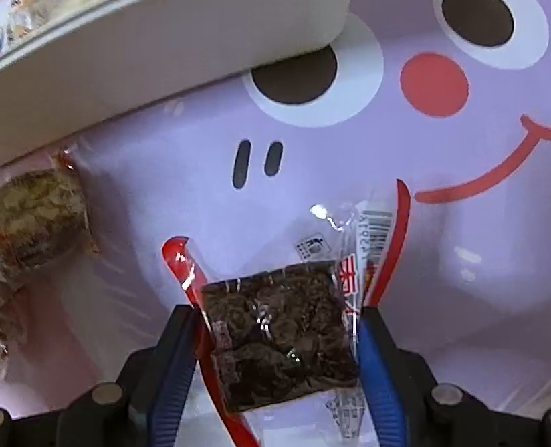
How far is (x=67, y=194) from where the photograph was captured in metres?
0.175

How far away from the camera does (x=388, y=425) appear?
8.1 cm

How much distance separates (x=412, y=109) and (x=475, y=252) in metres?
0.070

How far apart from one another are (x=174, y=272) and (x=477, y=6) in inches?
7.89

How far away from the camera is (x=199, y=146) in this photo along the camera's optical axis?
0.185 m

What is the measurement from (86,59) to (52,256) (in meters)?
0.097

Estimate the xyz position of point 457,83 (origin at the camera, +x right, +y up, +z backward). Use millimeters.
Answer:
(86, 65, -170)

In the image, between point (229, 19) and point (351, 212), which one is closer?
point (229, 19)

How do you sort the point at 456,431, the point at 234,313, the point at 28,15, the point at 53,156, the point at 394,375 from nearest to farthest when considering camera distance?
the point at 456,431
the point at 394,375
the point at 234,313
the point at 28,15
the point at 53,156

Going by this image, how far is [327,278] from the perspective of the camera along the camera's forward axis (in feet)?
0.410

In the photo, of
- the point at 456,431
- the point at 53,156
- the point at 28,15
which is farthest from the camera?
the point at 53,156

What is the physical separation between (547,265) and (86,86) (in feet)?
0.710

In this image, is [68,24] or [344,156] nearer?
[68,24]

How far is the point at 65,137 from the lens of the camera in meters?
0.194

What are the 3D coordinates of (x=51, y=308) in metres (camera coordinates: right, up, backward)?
(-0.119, -0.046, -0.191)

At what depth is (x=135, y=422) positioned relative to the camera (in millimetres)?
76

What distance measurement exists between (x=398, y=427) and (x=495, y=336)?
11.2 cm

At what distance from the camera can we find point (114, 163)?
0.626 ft

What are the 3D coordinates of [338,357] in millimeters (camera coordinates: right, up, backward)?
(20, -42, -122)

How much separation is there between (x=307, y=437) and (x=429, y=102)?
0.162 meters

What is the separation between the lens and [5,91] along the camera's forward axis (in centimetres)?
12.4

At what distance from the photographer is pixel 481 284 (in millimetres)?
162
